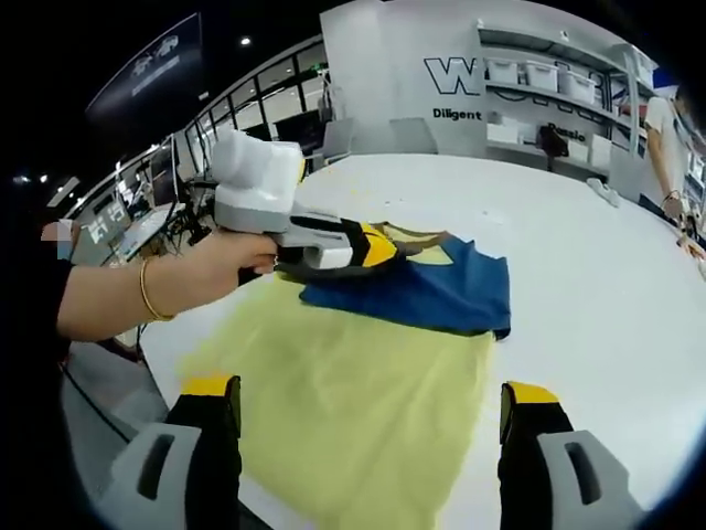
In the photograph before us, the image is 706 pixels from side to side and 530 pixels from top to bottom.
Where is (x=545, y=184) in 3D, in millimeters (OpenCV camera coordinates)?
(607, -309, 569)

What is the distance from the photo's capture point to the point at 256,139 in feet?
0.44

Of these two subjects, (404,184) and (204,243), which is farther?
(404,184)

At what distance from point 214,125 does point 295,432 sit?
241.41 inches

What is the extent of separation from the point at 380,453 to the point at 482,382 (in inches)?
4.59

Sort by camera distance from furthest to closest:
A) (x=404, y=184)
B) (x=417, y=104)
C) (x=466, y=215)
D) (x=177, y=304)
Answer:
(x=417, y=104) > (x=404, y=184) > (x=466, y=215) > (x=177, y=304)

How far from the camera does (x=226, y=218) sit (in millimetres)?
151

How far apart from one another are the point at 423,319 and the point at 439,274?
0.08 meters

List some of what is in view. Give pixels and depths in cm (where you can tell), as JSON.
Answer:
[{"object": "template", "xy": [320, 269]}, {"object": "garment", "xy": [430, 293], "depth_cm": 28.7}]

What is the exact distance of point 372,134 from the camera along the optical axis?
7.606 feet

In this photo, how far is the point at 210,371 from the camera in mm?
238

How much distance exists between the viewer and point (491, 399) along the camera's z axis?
0.17 m

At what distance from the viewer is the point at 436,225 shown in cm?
42.5

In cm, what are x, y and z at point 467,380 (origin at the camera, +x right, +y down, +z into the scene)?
(9.8, 10.1, 19.5)

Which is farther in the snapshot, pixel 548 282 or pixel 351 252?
pixel 548 282

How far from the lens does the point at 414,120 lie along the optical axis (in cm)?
171.7

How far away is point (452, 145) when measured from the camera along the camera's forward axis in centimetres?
214.4

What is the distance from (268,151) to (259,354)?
22.8cm
